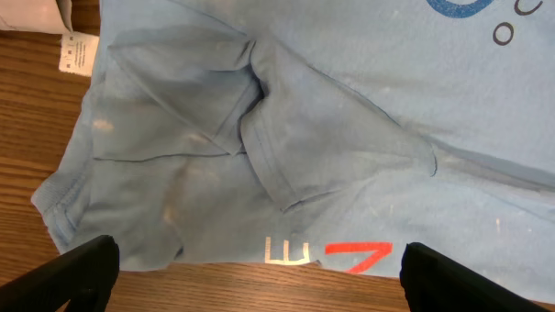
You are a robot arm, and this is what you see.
Input: What's the spacing between the jaw tips and the small white tag?
Output: 18.4 cm, roughly.
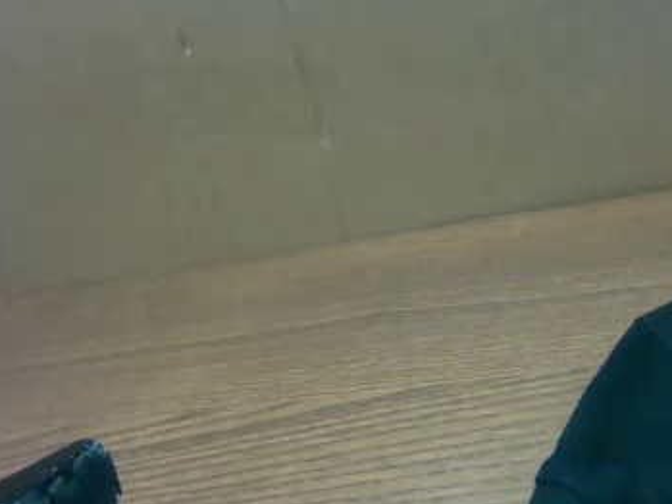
Input: What's the spacing between the jaw tips and the black garment at (619, 472)?
Output: 25.0 cm, roughly.
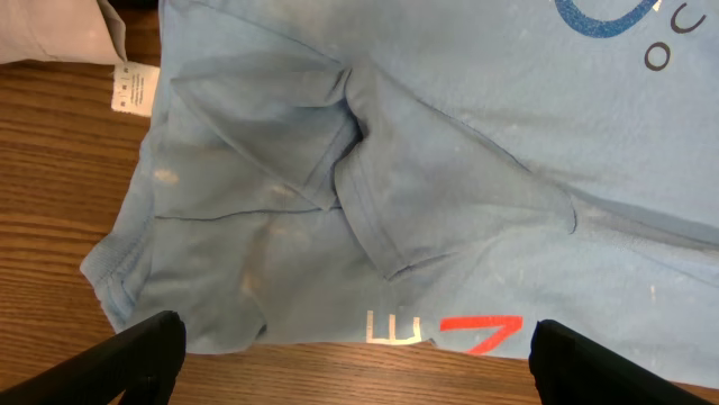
Input: What's the spacing between the jaw tips and the small white tag at (136, 74)?
Output: 18.5 cm, roughly.
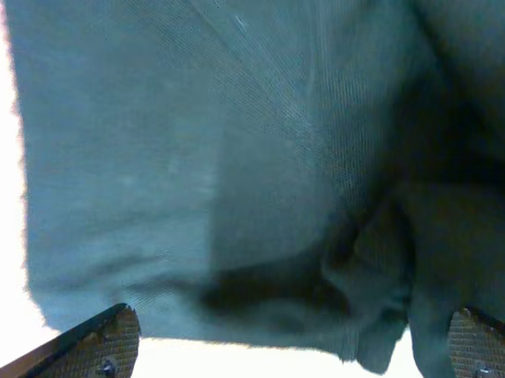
Input: What's the spacing between the jaw tips and the black garment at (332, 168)?
Output: 5.3 cm, roughly.
